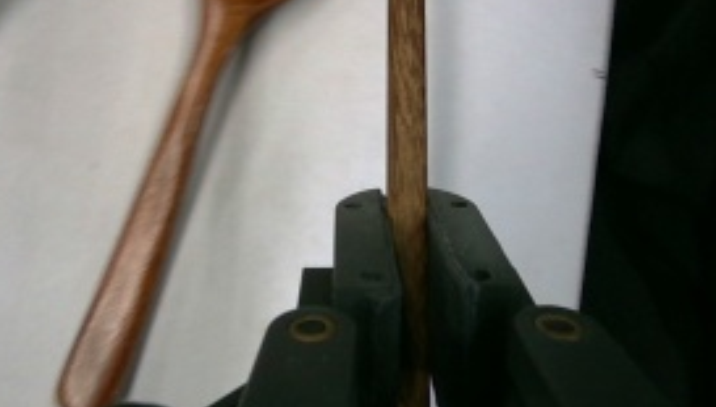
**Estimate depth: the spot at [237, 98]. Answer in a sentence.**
The depth is 16.4 centimetres.

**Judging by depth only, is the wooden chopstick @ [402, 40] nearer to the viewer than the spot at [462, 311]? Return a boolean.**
false

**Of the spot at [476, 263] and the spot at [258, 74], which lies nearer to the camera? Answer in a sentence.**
The spot at [476, 263] is closest.

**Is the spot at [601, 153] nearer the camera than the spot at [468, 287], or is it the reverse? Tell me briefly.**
Going with the spot at [468, 287].

